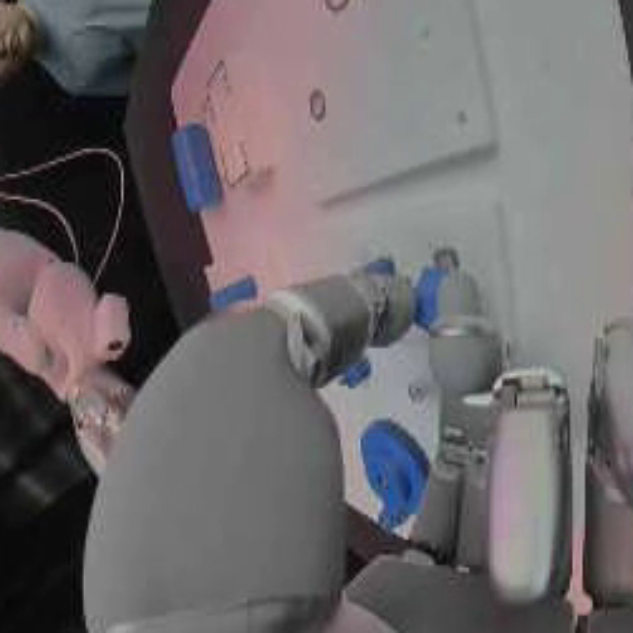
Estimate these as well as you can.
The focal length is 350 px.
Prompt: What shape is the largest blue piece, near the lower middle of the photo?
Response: It is roughly round or oval.

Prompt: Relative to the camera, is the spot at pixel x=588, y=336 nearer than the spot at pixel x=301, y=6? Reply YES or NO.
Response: YES

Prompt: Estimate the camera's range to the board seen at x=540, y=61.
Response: approximately 8.8 centimeters

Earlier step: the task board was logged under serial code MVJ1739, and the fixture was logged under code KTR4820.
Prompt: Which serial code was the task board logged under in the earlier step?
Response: The task board was logged under serial code MVJ1739.

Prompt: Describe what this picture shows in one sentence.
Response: A grey robot arm or hand with jointed parts is seen up close over a pale board that has several blue pieces on it, with a pinkish robotic part and a thin looping cable against a dark area at the left.

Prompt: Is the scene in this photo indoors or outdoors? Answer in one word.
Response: Indoors

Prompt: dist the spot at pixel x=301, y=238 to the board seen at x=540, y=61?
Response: approximately 16.4 centimeters

